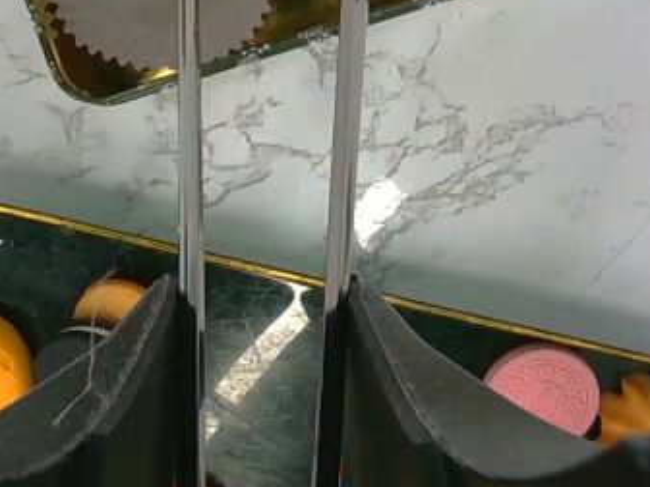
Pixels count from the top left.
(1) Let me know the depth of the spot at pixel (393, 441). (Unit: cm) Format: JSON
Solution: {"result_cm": 8.3}
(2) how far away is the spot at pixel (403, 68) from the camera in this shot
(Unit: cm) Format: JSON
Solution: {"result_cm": 26.8}
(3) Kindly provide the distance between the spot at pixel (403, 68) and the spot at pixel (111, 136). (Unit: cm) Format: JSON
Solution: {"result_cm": 10.8}
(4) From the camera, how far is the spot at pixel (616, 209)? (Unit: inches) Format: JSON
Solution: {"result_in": 11.3}
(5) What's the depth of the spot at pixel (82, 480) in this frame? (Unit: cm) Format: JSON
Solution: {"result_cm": 6.4}
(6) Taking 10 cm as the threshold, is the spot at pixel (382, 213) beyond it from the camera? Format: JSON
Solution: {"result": true}
